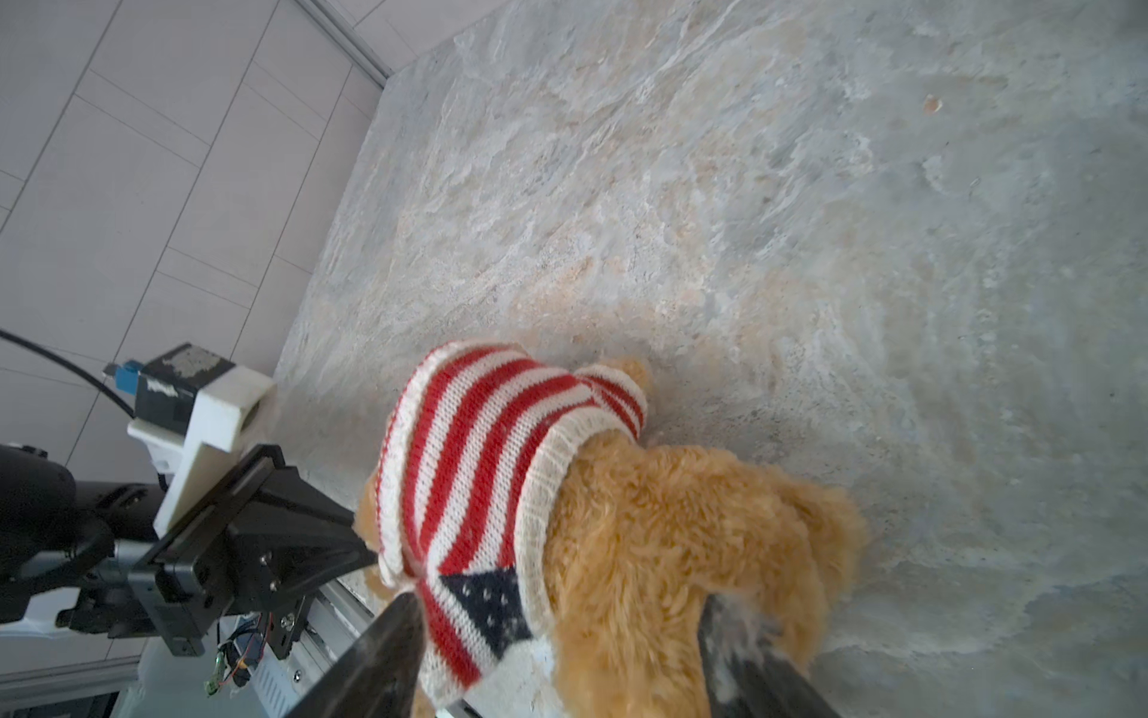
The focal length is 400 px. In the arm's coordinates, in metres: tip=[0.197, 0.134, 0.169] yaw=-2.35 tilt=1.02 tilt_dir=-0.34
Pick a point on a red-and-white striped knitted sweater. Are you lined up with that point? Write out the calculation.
Red-and-white striped knitted sweater: at (496, 417)
Going straight down, the gripper lands at: (629, 606)
Error right in the image ≈ -0.041 m
Error up in the image ≈ 0.061 m
Image right, in the arm's axes = (cos(yaw), sin(yaw)) = (cos(-2.35), sin(-2.35)) = (-0.703, -0.711)
Image up, in the arm's axes = (-sin(yaw), cos(yaw)) = (0.711, -0.703)
Move = error right × image right + error up × image up = -0.041 × (-0.703, -0.711) + 0.061 × (0.711, -0.703) = (0.072, -0.014) m
New position = tip + move = (0.197, 0.134) + (0.072, -0.014) = (0.269, 0.120) m
Distance to move = √(0.072² + (-0.014)²) = 0.073 m
Lined up (within 0.02 m)? 0.073 ≥ 0.02, so no
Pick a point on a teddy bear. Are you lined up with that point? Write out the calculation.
Teddy bear: at (568, 534)
Going straight down, the gripper lands at: (629, 606)
Error right in the image ≈ -0.020 m
Error up in the image ≈ 0.021 m
Image right, in the arm's axes = (cos(yaw), sin(yaw)) = (cos(-2.35), sin(-2.35)) = (-0.703, -0.711)
Image up, in the arm's axes = (-sin(yaw), cos(yaw)) = (0.711, -0.703)
Move = error right × image right + error up × image up = -0.020 × (-0.703, -0.711) + 0.021 × (0.711, -0.703) = (0.029, -0.001) m
New position = tip + move = (0.197, 0.134) + (0.029, -0.001) = (0.226, 0.133) m
Distance to move = √(0.029² + (-0.001)²) = 0.029 m
Lined up (within 0.02 m)? 0.029 ≥ 0.02, so no
